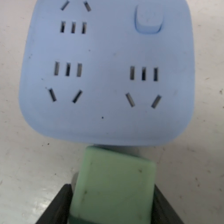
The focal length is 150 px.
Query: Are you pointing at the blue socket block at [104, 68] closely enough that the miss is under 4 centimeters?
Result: nope
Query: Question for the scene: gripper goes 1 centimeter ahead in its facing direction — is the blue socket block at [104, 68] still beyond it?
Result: yep
